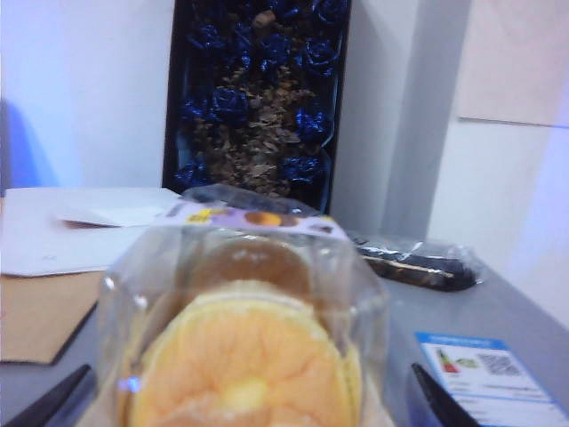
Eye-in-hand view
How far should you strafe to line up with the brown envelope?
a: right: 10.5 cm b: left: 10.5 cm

b

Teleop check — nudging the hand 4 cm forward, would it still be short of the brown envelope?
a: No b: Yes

b

